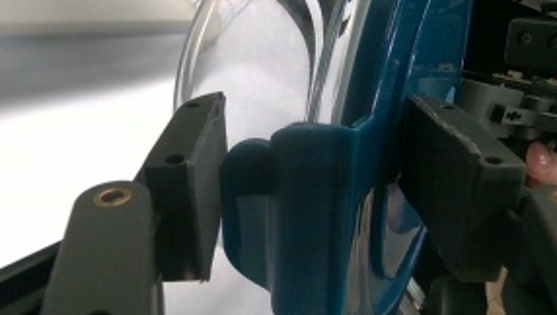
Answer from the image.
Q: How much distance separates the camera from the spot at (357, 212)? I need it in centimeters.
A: Roughly 9.7 cm from the viewpoint.
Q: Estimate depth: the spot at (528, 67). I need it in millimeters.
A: Around 262 mm.
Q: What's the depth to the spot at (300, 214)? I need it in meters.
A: Estimated at 0.095 m.
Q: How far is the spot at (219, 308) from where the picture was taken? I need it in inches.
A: Somewhere near 10.8 in.
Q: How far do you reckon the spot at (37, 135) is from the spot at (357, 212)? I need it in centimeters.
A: 21.1 cm or so.
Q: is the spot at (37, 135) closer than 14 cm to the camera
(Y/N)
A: N
